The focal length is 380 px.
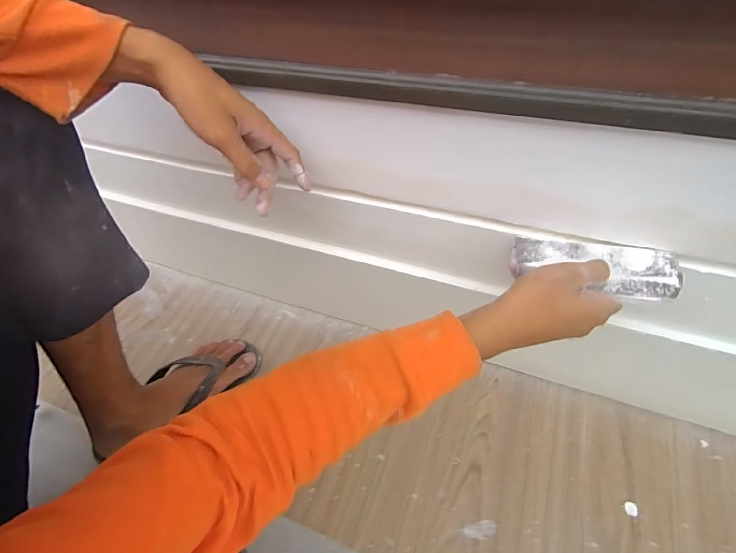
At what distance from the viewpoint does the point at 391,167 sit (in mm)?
414

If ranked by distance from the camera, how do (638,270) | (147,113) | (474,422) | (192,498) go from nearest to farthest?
(192,498), (638,270), (147,113), (474,422)

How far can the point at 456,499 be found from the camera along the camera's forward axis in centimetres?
50.5

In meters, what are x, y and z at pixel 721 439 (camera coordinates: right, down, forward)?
(0.486, 0.224, 0.524)

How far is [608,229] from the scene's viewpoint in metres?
0.369

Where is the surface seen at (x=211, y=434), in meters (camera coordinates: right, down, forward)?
(-0.116, 0.117, 0.282)

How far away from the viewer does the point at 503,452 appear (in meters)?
0.537

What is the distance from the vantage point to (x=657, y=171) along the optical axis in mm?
311

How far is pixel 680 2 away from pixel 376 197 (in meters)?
0.295

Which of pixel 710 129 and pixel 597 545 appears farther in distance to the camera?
pixel 597 545

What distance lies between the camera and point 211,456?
271 millimetres

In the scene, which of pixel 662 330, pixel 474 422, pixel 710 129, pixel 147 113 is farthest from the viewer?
pixel 474 422

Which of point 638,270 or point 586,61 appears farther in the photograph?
point 638,270

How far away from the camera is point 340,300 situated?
2.295 feet

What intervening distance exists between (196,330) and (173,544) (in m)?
0.522

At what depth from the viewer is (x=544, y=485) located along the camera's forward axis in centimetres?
50.9

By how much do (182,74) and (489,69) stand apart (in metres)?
0.254

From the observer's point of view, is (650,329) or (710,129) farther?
(650,329)

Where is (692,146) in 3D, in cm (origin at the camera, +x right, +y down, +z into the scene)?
(24.6, -9.8, 28.9)

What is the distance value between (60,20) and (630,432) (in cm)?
77.0

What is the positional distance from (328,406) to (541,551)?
0.374 metres

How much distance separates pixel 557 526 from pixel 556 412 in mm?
146

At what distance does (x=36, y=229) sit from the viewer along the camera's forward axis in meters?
0.341
